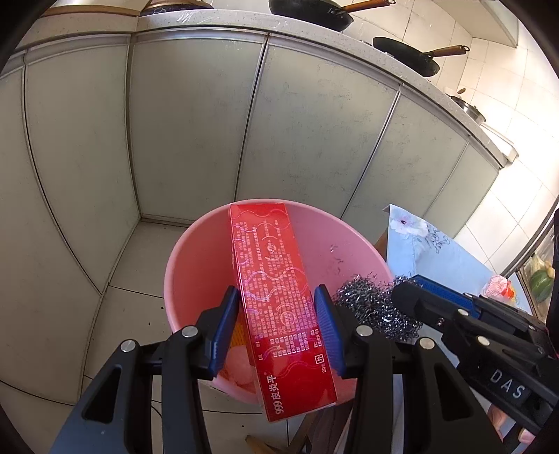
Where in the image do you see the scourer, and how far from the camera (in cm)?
(370, 307), 13.6 cm

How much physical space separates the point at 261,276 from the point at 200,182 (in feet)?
2.06

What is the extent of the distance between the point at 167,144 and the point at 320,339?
0.66m

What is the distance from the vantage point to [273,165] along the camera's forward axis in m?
0.63

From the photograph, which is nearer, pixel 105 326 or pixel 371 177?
pixel 105 326

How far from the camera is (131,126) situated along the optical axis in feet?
1.58

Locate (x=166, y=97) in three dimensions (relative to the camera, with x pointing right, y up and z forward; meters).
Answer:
(-0.310, 0.387, 0.444)

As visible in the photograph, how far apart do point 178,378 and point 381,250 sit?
1.036 feet

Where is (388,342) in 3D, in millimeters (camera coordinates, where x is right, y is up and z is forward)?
(41, -40, 66)

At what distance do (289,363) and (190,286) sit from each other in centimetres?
12.3

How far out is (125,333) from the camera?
0.47 metres

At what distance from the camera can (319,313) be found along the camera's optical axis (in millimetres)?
107

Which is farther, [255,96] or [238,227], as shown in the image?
[255,96]

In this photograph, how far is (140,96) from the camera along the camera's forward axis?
0.42 m

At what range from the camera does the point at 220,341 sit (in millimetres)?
77

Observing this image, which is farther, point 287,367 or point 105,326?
point 105,326

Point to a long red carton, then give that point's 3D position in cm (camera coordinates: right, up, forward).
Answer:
(275, 297), at (-0.1, -3.3, 11.3)

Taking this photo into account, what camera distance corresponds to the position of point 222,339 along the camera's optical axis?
80mm

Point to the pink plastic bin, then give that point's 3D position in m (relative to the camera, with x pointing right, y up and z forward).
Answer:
(196, 265), at (-0.079, -0.027, 0.197)

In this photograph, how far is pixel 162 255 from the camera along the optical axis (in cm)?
69.2
